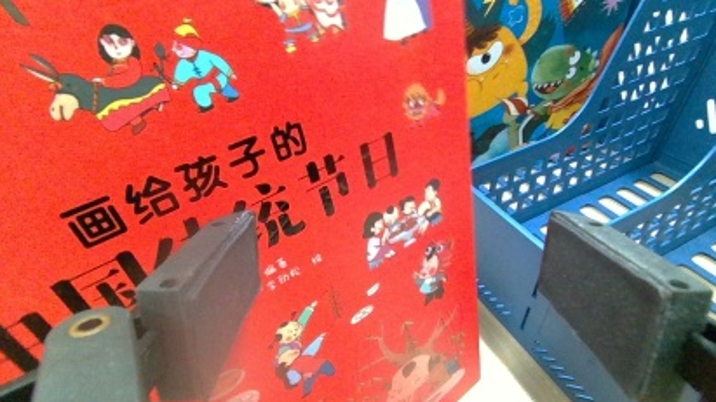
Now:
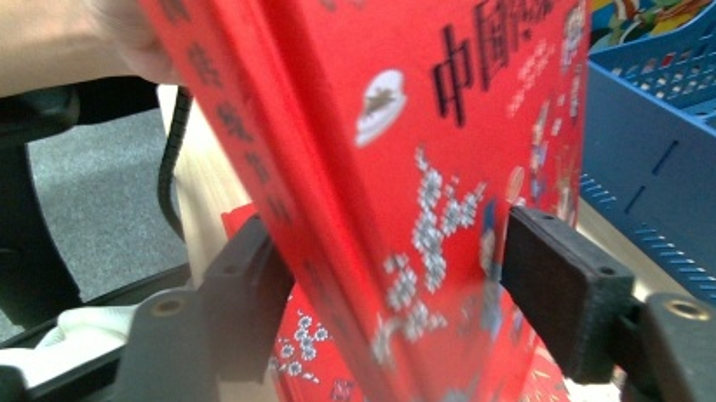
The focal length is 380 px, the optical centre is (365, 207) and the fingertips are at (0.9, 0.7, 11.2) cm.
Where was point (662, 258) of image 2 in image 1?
[569, 389]
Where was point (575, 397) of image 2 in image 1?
out of view
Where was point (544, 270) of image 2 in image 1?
out of view
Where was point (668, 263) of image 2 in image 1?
[575, 396]
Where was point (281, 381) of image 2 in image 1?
out of view
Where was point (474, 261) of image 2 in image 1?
out of view
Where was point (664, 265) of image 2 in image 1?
[573, 397]
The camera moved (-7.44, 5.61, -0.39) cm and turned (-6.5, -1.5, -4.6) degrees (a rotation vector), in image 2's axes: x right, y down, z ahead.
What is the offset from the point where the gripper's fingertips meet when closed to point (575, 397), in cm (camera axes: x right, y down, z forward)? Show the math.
Match in image 1: out of view, so can't triangulate
Depth by eye ~ 17.1 cm
Right of the camera ~ 9.6 cm
Down from the camera ~ 8.7 cm
Offset = (right, down, depth) - fingertips = (9.6, 8.7, 17.1) - (0.9, 0.7, 11.2) = (8.7, 8.0, 5.9) cm
Between the fingers? no
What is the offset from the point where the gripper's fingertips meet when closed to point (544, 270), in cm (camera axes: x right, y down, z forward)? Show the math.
Match in image 1: out of view, so can't triangulate
Depth by eye ~ 8.2 cm
Right of the camera = (x - centre x) * depth / focal length = (544 - 365) * 8.2 / 380 = 3.9 cm
Down from the camera = (y - centre y) * depth / focal length = (270 - 207) * 8.2 / 380 = 1.4 cm
Offset = (right, down, depth) - fingertips = (3.9, 1.4, 8.2) - (0.9, 0.7, 11.2) = (3.0, 0.7, -3.0) cm
Between the fingers? maybe
